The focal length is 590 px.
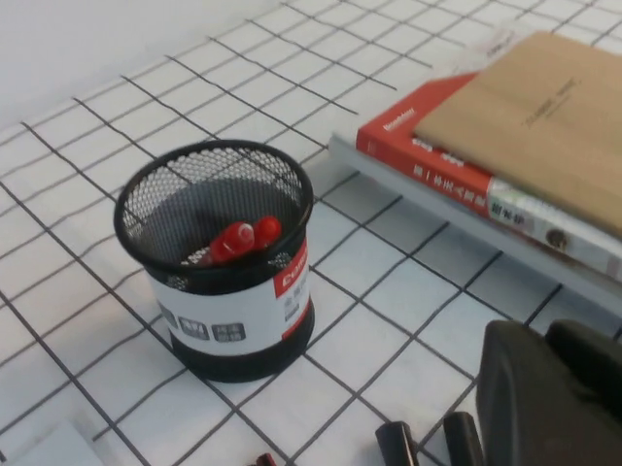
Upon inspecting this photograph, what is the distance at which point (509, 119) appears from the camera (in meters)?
0.365

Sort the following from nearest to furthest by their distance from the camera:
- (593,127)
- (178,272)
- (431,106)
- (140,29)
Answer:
1. (178,272)
2. (593,127)
3. (431,106)
4. (140,29)

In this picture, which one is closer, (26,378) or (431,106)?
(26,378)

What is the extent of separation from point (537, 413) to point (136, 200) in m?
0.238

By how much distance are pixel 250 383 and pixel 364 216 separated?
143 mm

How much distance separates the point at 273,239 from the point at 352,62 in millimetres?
355

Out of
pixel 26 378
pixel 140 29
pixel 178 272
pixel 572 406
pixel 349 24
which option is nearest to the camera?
pixel 572 406

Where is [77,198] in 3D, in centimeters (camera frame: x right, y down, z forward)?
(-16.5, -3.1, 42.9)

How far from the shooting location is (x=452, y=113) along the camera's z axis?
376 millimetres

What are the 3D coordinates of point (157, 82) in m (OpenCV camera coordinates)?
(-0.133, -0.144, 0.535)

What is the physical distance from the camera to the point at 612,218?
11.98 inches

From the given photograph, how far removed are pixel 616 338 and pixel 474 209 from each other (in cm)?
10.1

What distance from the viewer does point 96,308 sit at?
355mm

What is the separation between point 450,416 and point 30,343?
235 mm

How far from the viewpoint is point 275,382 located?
0.311 metres

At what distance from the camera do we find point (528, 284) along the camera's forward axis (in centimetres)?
34.6

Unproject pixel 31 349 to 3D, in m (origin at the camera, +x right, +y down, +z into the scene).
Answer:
(-0.155, 0.061, 0.337)

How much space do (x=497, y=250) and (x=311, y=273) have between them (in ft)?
0.379

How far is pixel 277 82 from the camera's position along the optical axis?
0.523m

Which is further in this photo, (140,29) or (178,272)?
(140,29)

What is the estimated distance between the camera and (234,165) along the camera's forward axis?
1.013ft

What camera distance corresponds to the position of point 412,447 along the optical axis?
271 millimetres
